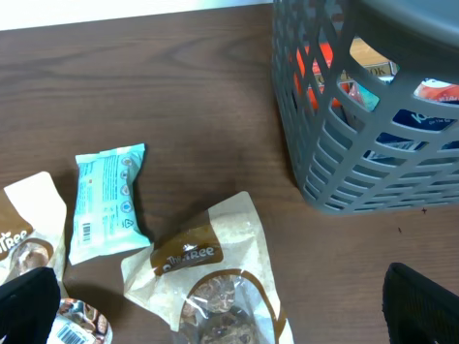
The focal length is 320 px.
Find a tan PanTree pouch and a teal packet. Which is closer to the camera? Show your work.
Tan PanTree pouch: at (198, 277), depth ≈ 28.3 cm
Teal packet: at (106, 232), depth ≈ 32.3 cm
Depths: 28.3 < 32.3
Closer to the camera: tan PanTree pouch
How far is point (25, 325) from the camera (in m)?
0.084
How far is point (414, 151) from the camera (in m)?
0.174
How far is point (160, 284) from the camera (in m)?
0.285
